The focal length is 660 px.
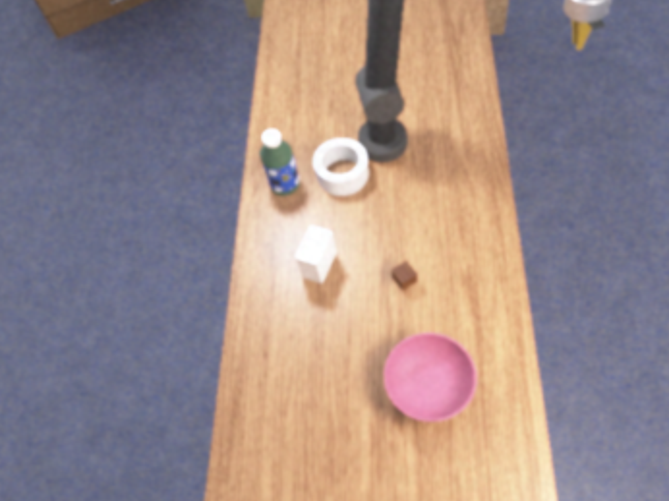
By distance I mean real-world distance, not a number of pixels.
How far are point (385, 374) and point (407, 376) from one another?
0.05 m

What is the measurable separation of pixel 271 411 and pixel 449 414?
0.947 ft

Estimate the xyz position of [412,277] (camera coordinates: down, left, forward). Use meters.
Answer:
(0.048, -0.137, 1.153)

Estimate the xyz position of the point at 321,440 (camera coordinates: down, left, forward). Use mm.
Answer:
(302, 20, 1055)

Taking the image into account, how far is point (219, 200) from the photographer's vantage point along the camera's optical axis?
2.15 meters

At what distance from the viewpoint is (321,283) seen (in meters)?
1.20

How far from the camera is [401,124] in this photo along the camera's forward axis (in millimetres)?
1322

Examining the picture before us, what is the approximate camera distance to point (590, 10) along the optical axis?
1.10m

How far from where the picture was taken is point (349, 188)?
1.27m

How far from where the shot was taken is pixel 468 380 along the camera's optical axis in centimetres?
105.4

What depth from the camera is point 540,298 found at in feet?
6.08

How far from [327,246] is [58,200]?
4.604 feet

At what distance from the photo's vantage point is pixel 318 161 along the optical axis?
1.28m

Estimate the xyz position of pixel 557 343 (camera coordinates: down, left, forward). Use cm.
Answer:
(25.2, -60.6, 178.4)

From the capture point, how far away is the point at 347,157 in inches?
52.36
